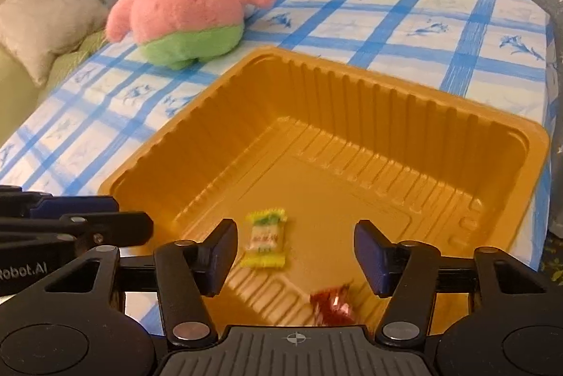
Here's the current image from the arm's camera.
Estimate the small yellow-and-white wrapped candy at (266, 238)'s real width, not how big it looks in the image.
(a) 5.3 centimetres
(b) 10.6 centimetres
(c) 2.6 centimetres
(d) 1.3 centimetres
(c) 2.6 centimetres
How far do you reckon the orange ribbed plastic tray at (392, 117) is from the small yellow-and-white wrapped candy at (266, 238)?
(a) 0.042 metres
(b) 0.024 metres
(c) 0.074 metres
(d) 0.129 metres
(d) 0.129 metres
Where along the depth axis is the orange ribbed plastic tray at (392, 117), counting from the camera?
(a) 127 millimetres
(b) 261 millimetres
(b) 261 millimetres
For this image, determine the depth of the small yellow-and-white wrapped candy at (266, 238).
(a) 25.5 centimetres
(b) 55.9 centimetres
(a) 25.5 centimetres
